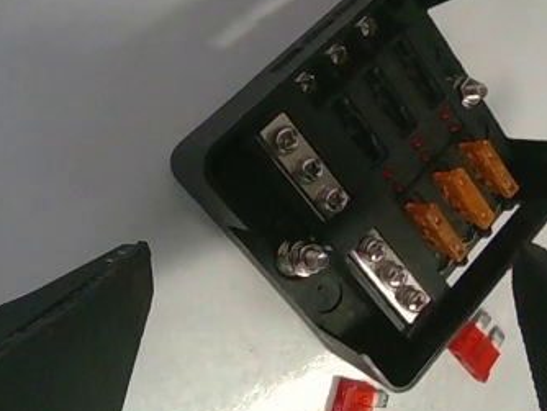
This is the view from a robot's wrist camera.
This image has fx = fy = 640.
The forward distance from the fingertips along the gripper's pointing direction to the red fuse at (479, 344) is 1.4 centimeters.
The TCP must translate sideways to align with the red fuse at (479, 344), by 5.7 centimeters right.
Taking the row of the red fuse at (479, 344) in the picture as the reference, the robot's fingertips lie above it.
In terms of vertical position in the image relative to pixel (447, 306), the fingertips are further up.
